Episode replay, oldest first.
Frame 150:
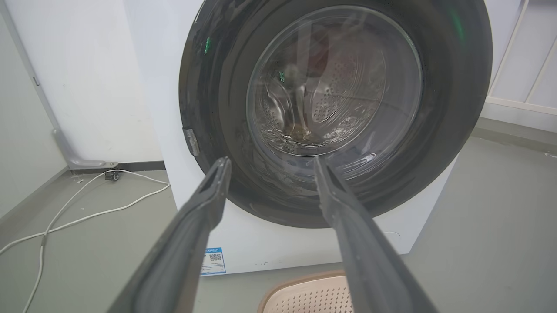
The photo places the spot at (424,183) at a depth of 428 millimetres.
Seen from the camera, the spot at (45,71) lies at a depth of 814 millimetres.
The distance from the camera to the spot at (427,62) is 338 millimetres.
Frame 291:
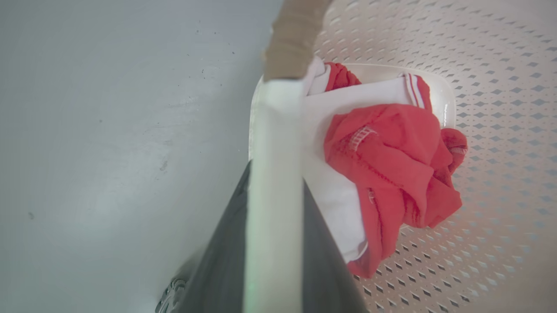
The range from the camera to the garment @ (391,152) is 152 millimetres.
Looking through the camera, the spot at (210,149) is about 360 millimetres away.
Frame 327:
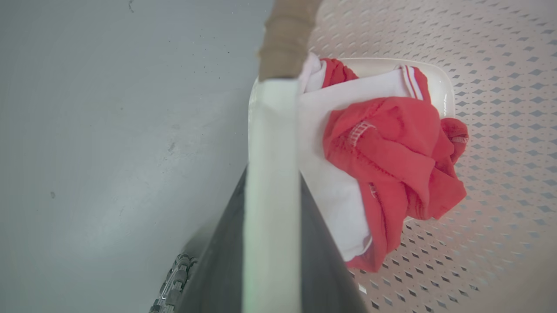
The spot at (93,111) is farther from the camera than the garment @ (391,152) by 242 millimetres.
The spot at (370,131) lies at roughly 152 millimetres from the camera.
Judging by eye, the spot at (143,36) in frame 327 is 400 millimetres from the camera.
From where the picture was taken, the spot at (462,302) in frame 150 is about 517 millimetres away.
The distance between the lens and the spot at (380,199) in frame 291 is 166 millimetres.
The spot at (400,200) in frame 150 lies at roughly 446 millimetres from the camera.
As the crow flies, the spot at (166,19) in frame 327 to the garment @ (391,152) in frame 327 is 467 millimetres.
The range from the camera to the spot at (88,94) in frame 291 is 320 millimetres.
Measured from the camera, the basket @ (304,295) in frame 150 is 457 millimetres away.
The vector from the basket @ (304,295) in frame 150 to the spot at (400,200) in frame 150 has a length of 294 millimetres.
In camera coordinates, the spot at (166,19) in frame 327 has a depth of 405 millimetres.
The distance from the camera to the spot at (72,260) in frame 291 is 365 millimetres.
